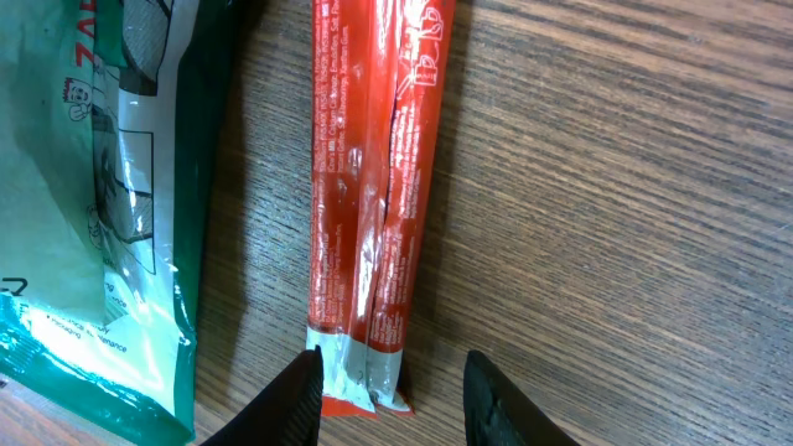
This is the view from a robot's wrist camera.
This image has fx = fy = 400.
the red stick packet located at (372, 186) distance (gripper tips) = 4.3 centimetres
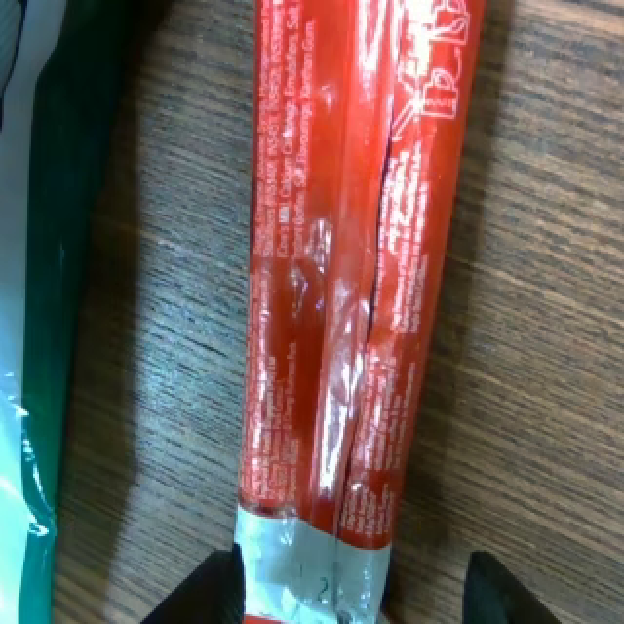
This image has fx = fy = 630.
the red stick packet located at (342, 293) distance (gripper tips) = 4.3 centimetres
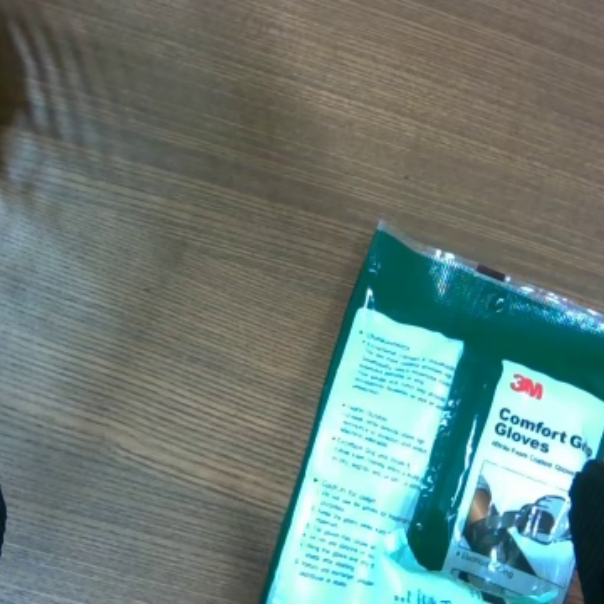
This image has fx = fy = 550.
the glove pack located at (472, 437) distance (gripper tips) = 16.6 centimetres
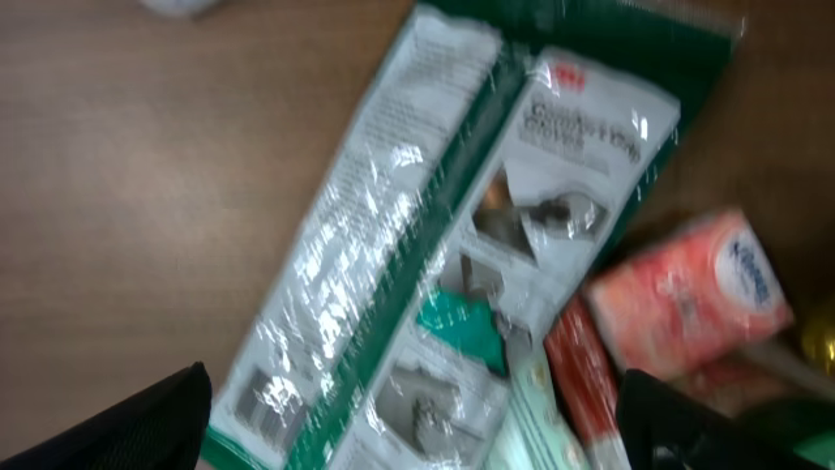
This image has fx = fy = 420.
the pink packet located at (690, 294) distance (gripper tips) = 15.0 centimetres
